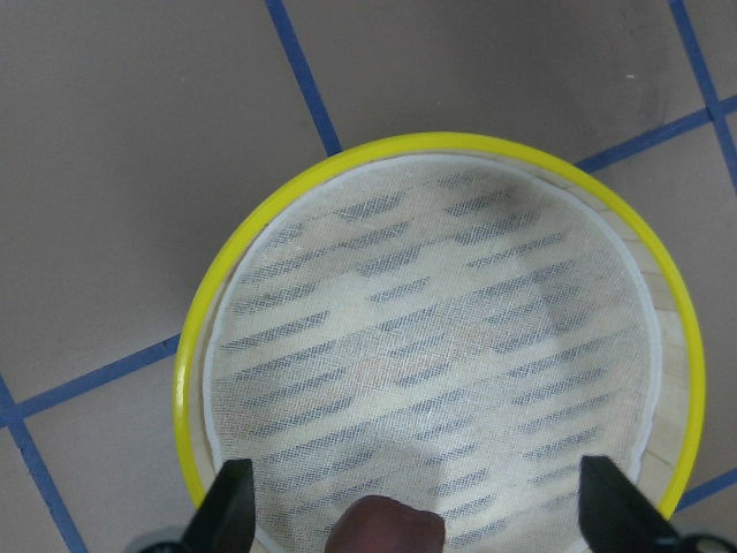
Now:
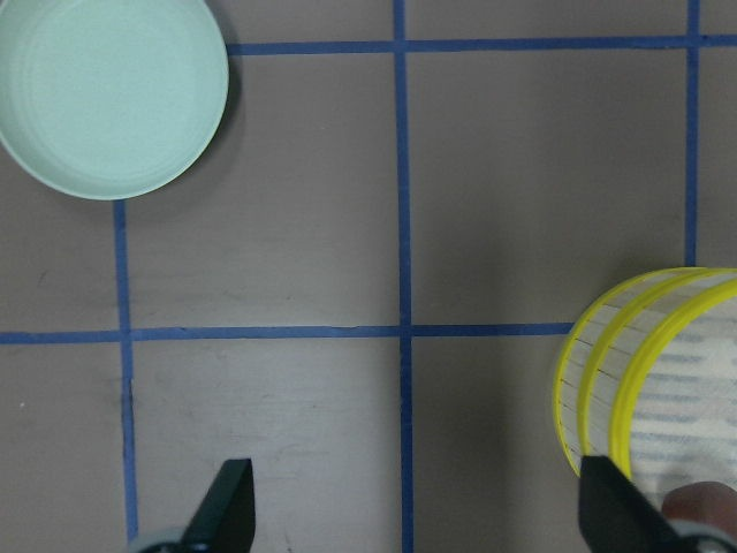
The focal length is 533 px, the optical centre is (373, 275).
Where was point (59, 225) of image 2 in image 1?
out of view
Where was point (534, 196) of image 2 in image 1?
[106, 166]
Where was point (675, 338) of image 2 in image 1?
[271, 302]
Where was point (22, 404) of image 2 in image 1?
out of view
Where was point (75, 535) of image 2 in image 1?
out of view
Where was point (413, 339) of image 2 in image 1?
[27, 415]
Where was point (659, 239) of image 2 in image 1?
[294, 161]
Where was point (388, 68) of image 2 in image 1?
out of view
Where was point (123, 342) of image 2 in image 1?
out of view
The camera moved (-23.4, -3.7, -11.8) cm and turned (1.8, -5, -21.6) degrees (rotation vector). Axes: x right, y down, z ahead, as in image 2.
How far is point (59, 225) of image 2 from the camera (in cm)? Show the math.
Match in image 1: out of view, so can't triangulate
Depth ≈ 45.4 cm
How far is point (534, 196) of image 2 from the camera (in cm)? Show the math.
Match in image 1: (106, 166)
Lens distortion: small
With the camera's turn undone = (106, 166) rotated by (-1.8, 5, 21.6) degrees = (215, 108)
Shift in x = 215 − 534 = -319 px
Pixels from centre = 215 − 373 = -158 px
Depth = (focal length × move right − pixels from centre × move ahead) ÷ shift = (533 × (-23.4) − (-158) × (-11.8)) ÷ (-319) = (-12472.2 − 1864.4) ÷ (-319) = -14336.6 ÷ (-319) = 44.9 cm
